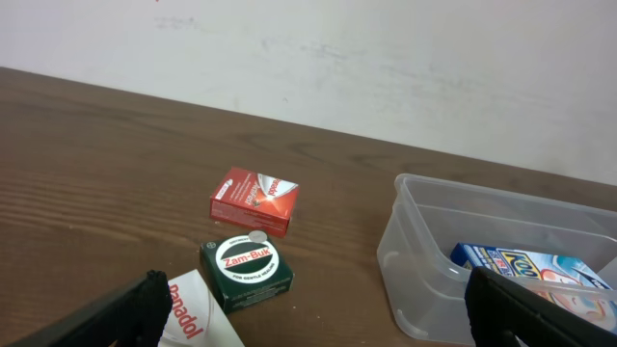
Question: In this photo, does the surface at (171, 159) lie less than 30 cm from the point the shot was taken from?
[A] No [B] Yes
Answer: A

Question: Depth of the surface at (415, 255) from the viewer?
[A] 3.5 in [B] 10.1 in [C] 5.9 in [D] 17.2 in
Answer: B

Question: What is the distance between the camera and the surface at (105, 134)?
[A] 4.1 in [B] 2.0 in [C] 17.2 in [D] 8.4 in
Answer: C

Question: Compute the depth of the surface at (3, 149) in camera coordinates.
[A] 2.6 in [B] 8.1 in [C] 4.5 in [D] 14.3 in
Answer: D

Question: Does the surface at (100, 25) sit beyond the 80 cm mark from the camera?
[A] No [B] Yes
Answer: A

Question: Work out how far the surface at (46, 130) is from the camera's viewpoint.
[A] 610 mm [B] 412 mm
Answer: B

